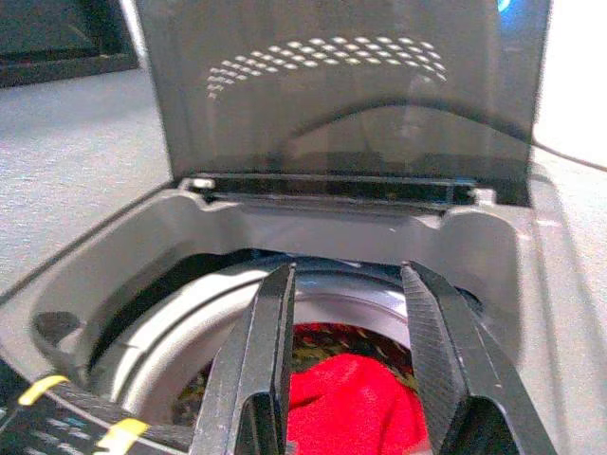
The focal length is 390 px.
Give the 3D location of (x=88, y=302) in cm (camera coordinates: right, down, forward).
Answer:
(-23.0, 8.7, 40.9)

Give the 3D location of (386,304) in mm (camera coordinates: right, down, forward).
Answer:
(102, 103, 474)

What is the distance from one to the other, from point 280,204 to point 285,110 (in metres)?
0.108

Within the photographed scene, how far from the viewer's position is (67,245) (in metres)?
0.412

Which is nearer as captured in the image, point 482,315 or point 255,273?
point 482,315

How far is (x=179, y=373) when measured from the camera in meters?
0.499

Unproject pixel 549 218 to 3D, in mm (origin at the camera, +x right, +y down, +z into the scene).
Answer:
(198, -3, 308)

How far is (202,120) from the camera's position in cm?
47.9

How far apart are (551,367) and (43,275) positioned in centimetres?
42.3

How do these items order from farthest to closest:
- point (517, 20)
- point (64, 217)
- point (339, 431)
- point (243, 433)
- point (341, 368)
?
point (64, 217) > point (341, 368) > point (339, 431) > point (517, 20) > point (243, 433)

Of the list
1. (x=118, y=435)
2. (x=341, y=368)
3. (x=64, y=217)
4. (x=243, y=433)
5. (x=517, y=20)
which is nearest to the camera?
(x=243, y=433)

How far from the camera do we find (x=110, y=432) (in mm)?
182

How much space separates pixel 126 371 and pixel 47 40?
45.0 cm

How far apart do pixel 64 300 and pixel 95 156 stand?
0.274m

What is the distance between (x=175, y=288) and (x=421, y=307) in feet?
1.559

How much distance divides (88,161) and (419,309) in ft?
1.952

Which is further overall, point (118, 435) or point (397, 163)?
point (397, 163)

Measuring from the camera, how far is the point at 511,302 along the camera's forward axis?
27.7 centimetres

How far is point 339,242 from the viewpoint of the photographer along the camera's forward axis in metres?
0.440

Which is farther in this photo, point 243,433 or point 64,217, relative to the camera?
point 64,217

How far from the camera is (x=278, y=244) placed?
1.564 ft

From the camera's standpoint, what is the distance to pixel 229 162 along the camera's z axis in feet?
1.603

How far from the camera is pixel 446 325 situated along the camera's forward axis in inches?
3.07
